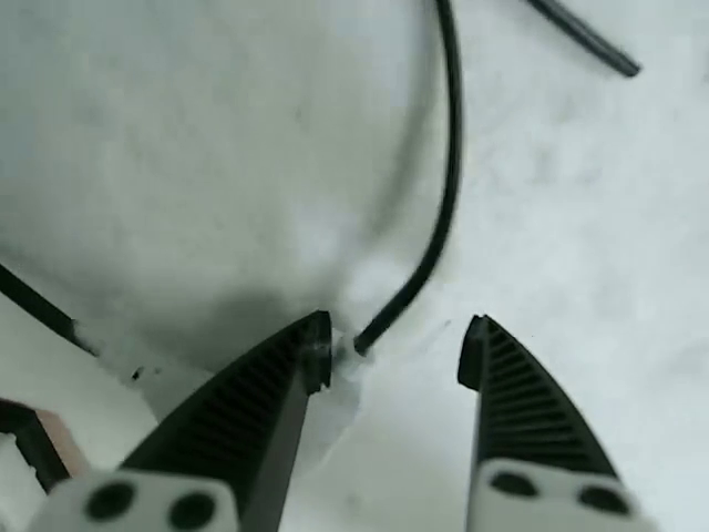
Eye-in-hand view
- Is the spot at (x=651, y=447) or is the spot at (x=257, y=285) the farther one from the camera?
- The spot at (x=651, y=447).
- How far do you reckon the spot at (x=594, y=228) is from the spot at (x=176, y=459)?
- Around 10.8 cm.
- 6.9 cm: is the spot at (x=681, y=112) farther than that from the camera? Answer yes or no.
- Yes.
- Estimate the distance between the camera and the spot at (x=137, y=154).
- Around 12.0 cm.
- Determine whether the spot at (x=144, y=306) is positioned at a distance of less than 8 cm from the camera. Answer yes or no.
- No.
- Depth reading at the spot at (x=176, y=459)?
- Around 8.3 cm.
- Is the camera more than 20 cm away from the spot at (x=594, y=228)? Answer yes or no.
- No.
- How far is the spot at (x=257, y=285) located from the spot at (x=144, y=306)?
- Around 3.3 cm.
